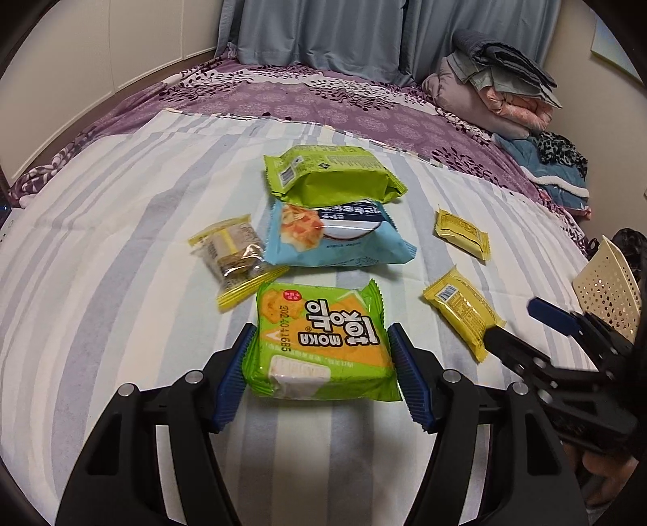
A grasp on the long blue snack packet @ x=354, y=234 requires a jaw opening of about 0.046 m.
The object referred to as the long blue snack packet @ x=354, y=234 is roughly 0.094 m long.
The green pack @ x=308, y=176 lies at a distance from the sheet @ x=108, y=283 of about 0.202 m.
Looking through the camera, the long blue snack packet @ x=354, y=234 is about 0.172 m away.
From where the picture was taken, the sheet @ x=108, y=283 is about 0.147 m away.
